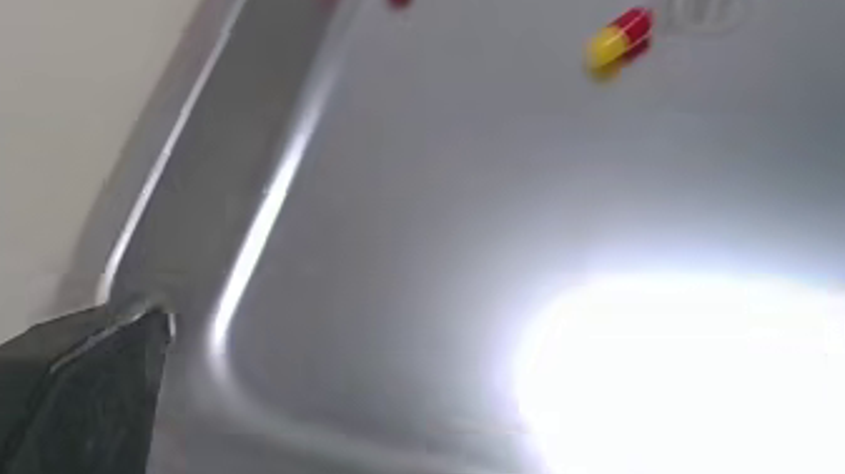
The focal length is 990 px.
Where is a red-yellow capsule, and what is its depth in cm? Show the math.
Location: (618, 43)
Edge pixels: (590, 65), (652, 18)
Size in pixels = √((652 − 590)² + (65 − 18)²) = 78 px
True size ≈ 2.0 cm
Depth = focal length × true size ÷ size in pixels = 990 × 2.0 ÷ 78 = 25.4 cm
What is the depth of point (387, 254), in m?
0.23
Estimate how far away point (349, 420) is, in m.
0.21
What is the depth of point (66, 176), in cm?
25.2
